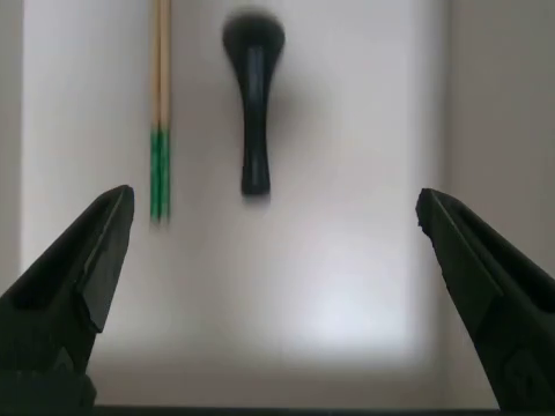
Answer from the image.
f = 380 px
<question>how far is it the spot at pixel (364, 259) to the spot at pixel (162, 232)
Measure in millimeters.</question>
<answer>163 millimeters</answer>
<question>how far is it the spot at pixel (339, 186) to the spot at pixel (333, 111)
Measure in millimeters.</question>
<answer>61 millimeters</answer>
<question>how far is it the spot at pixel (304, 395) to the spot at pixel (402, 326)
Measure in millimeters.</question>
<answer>97 millimeters</answer>
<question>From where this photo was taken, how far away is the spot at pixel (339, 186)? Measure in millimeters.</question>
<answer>307 millimeters</answer>
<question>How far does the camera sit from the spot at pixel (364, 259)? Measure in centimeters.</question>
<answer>30.7 centimeters</answer>
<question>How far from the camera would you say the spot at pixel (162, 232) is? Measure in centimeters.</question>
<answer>29.6 centimeters</answer>
